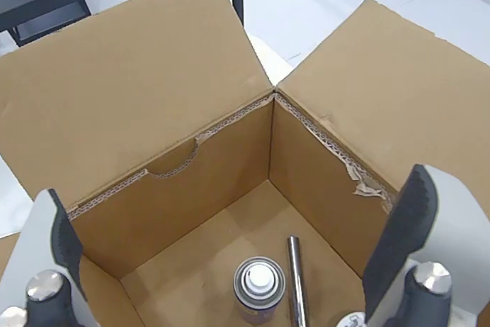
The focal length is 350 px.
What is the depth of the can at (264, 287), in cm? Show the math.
Real size ≈ 4.3 cm
Endpoints: (237, 296), (285, 281)
Apparent size = sqrt((285 - 237)^2 + (296 - 281)^2) = 50 px
Distance from the camera = focal length * real size / apparent size = 350 * 4.3 / 50 = 30.1 cm
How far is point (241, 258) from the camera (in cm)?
38.9
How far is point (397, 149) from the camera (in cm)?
26.9
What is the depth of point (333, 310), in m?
0.355
